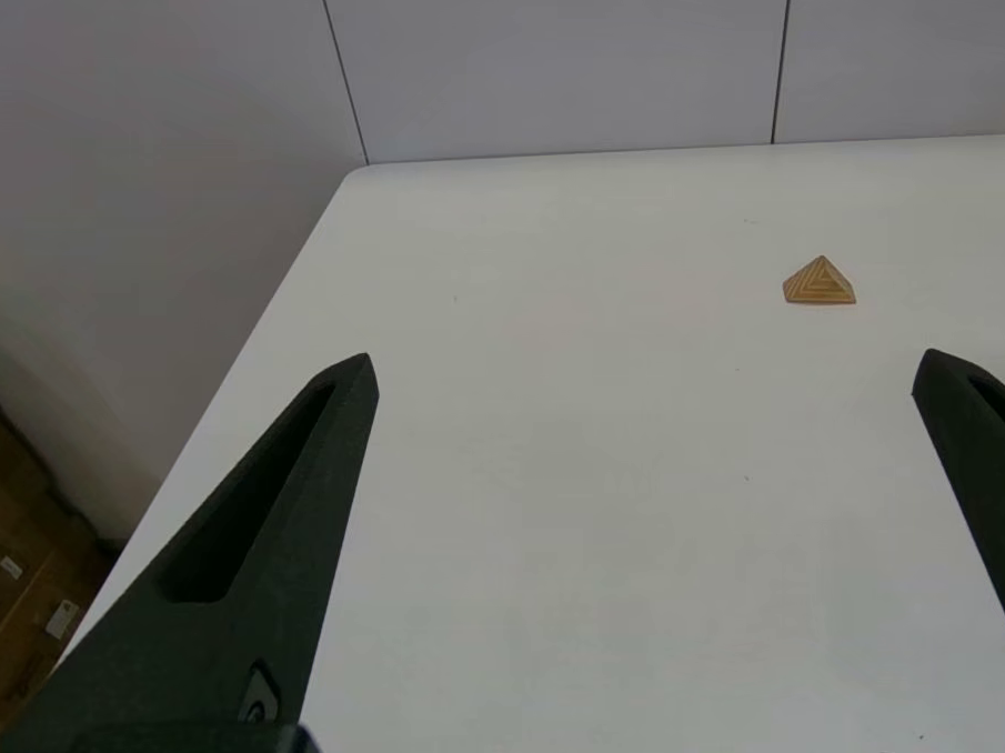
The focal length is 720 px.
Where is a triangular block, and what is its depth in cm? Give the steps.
Pixel: (817, 285)
Opposite edges: (786, 279), (846, 279)
Span in the image = 846 − 786 = 60 px
True span ≈ 4.1 cm
Distance from the camera = focal length × true span ÷ span in the image = 720 × 4.1 ÷ 60 = 49.2 cm
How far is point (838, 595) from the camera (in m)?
0.324
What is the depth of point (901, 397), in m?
0.423
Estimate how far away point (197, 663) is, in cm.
6.4
